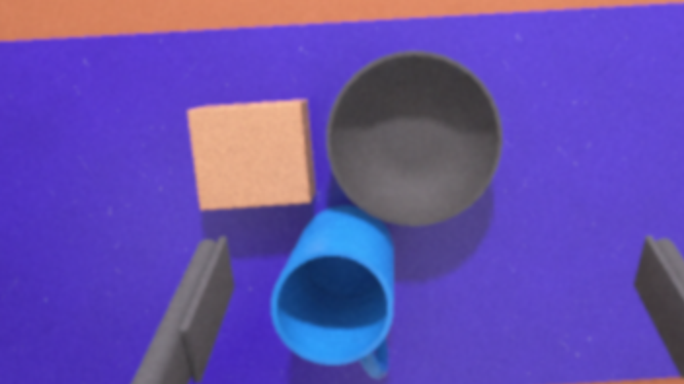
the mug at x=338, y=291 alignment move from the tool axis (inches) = 2.3 to the left / 8.7 down
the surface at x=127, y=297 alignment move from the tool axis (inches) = 8.9 to the left / 8.8 down
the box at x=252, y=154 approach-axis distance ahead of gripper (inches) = 9.5
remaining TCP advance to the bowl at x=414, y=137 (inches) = 10.7
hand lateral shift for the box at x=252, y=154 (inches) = 4.5 to the left
